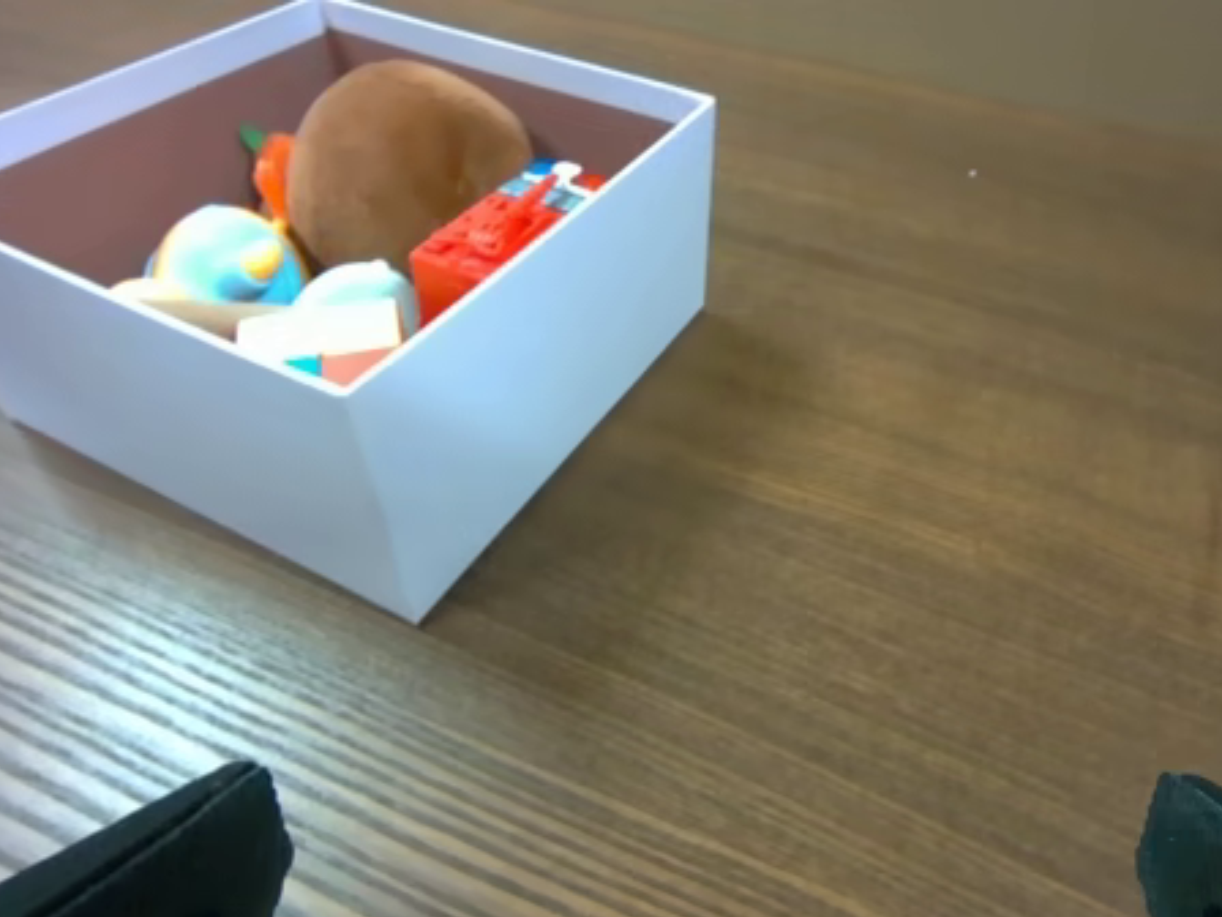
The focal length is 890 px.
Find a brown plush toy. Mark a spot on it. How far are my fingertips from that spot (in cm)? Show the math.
Where the fingertips would meet: pixel (710, 813), depth ~ 9.5 cm
Brown plush toy: pixel (413, 146), depth ~ 31.5 cm
Ahead = object depth - fingertip depth = 31.5 - 9.5 = 22.0 cm
Right of the fingertips ~ -10.7 cm
Down from the fingertips ~ -15.7 cm
Total distance = sqrt(ahead**2 + right**2 + down**2) = sqrt(22.0**2 + (-10.7)**2 + (-15.7)**2) = 29.1 cm
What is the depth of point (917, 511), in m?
0.309
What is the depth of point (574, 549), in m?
0.289
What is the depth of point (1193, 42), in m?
0.496
